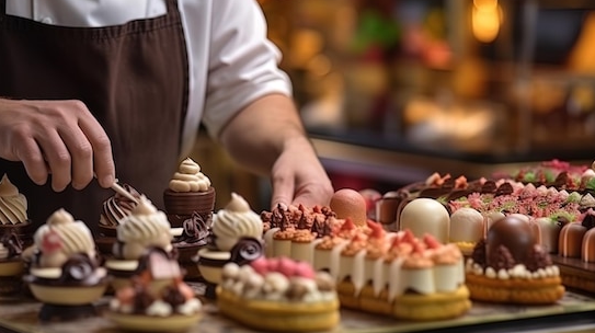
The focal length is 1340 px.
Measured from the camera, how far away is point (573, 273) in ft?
7.15

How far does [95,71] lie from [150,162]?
0.87 ft

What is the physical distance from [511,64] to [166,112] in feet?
11.7

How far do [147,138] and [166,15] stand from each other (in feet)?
0.96

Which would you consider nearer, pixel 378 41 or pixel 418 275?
pixel 418 275

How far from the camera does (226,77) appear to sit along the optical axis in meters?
3.37

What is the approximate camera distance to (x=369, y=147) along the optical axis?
607 centimetres

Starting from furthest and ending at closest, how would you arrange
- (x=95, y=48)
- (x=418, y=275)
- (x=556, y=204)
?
(x=95, y=48), (x=556, y=204), (x=418, y=275)

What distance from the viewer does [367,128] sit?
6.53 metres

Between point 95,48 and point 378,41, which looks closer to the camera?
point 95,48

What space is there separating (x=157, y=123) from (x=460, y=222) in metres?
1.06

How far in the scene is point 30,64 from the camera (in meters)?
2.89

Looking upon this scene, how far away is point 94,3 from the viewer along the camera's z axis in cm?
295

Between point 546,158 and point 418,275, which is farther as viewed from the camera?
point 546,158

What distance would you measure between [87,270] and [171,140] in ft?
4.28

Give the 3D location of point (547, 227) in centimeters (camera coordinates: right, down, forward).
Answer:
(42, 10, 227)

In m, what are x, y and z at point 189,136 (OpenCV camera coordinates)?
(-0.27, -0.08, 3.34)

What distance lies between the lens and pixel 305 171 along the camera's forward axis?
2.87 meters

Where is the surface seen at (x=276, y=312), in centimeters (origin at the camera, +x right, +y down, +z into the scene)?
(-3, 20, 180)

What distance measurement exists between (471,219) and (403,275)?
360mm

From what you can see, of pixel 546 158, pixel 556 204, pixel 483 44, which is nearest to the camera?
pixel 556 204

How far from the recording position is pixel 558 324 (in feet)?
6.62

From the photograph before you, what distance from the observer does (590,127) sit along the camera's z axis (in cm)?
595
